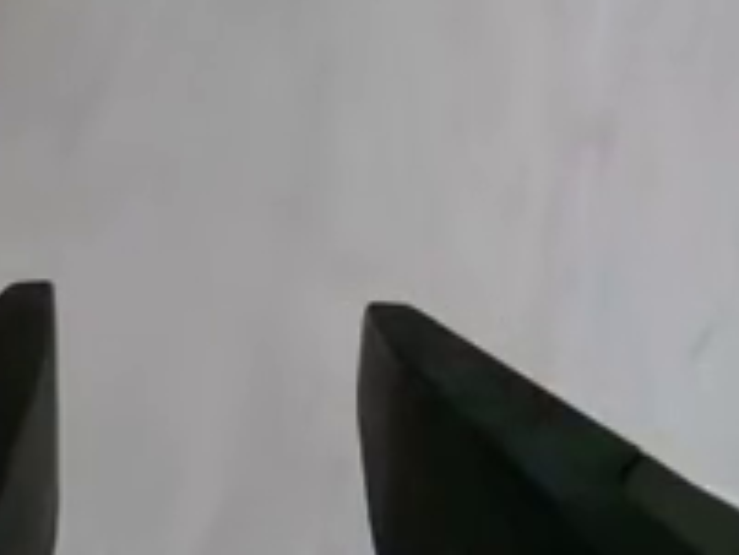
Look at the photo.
Q1. How far does the spot at 398,222 lie from the point of view of this shot? A rough figure will do. Tell me briefly.
A1. Seen from the camera, the spot at 398,222 lies at a depth of 25 cm.

Q2. I want to know how far the spot at 398,38 is from the camera. A rough figure will do. Tell me briefly.
A2. The spot at 398,38 has a depth from the camera of 27 cm.

Q3. What's the range from the camera to the spot at 729,273? A rough figure will do. Tell me briefly.
A3. The camera is separated from the spot at 729,273 by 25 cm.

Q4. Depth reading at the spot at 303,498? A rough figure will do. Tell me briefly.
A4. In this image, the depth of the spot at 303,498 is roughly 22 cm.

